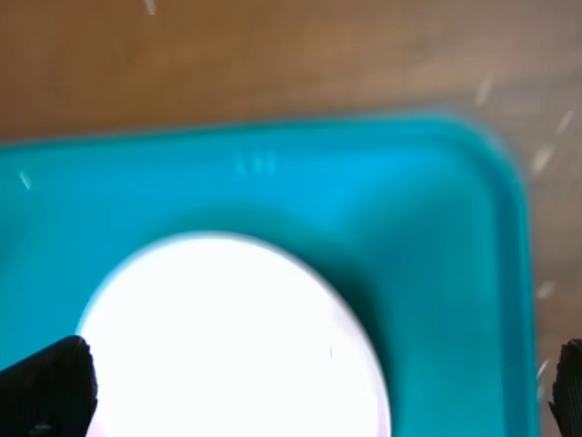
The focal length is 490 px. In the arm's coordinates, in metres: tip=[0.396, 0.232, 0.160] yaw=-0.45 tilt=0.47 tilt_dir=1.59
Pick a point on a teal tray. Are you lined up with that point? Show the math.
Teal tray: at (385, 196)
Spot straight below the gripper: (395, 249)
Offset right in the picture ~ -0.005 m
Offset up in the picture ~ 0.027 m
Picture right, in the arm's axes = (cos(yaw), sin(yaw)) = (cos(-0.45), sin(-0.45)) = (0.900, -0.435)
Picture up, in the arm's axes = (-sin(yaw), cos(yaw)) = (0.435, 0.900)
Move = offset right * picture right + offset up * picture up = -0.005 * (0.900, -0.435) + 0.027 * (0.435, 0.900) = (0.007, 0.026) m
Goal = tip + move = (0.396, 0.232) + (0.007, 0.026) = (0.403, 0.258) m
Distance to move = sqrt(0.007**2 + 0.026**2) = 0.027 m
Lined up (within 0.02 m)? 0.027 >= 0.02, so no
